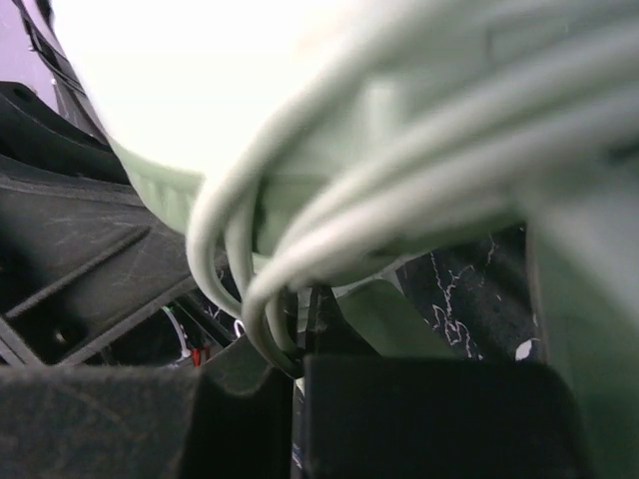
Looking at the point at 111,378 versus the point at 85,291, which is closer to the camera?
the point at 111,378

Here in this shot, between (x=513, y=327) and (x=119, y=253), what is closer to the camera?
(x=119, y=253)

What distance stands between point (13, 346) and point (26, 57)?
0.504 meters

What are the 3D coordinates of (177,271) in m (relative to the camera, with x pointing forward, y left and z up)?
(0.143, 0.047, -0.011)

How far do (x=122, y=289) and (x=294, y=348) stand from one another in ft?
0.241

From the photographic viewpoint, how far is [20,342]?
132 millimetres

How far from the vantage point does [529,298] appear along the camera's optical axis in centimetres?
17.4

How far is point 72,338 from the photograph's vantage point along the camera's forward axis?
143 mm

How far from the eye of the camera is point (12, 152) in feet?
0.560

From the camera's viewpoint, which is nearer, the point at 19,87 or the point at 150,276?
the point at 150,276

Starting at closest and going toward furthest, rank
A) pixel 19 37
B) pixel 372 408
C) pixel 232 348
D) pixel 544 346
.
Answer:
pixel 372 408 → pixel 232 348 → pixel 544 346 → pixel 19 37

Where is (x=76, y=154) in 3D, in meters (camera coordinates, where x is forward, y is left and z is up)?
(0.171, 0.095, 0.033)

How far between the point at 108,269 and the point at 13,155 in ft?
0.238

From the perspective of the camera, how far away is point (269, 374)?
74mm

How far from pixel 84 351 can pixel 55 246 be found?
0.115ft

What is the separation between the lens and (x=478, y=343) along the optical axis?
0.648 feet

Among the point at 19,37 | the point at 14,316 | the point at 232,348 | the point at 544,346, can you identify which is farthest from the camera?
the point at 19,37

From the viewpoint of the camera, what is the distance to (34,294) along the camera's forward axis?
13.7cm

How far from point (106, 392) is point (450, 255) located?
178 mm

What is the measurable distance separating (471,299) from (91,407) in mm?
183

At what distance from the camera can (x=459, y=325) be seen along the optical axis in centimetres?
20.2

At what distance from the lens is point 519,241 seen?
16.9 centimetres

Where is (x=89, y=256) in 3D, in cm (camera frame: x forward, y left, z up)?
(14.0, 7.4, -0.6)
